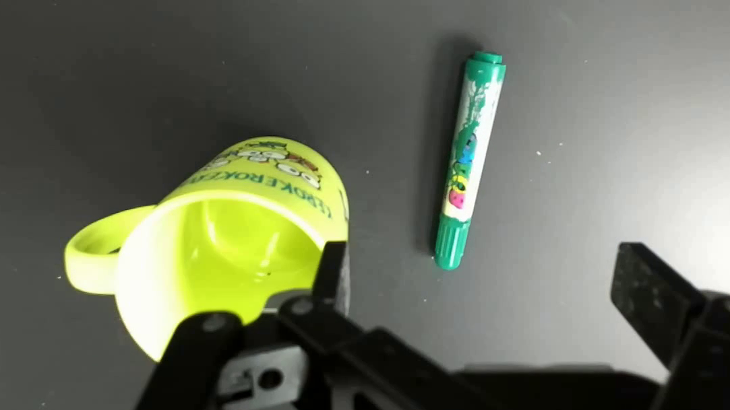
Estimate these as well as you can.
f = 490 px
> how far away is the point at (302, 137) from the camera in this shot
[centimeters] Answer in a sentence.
The distance between the lens and the point at (302, 137) is 26.8 centimeters.
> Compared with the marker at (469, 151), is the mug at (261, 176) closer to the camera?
Yes.
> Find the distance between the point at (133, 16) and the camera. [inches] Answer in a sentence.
The point at (133, 16) appears at a camera distance of 9.8 inches.
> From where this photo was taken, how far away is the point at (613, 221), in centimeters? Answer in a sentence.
In this image, the depth of the point at (613, 221) is roughly 28.3 centimeters.
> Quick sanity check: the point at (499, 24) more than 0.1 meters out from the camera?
Yes.
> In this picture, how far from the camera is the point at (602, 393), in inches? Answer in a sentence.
The point at (602, 393) sits 3.5 inches from the camera.
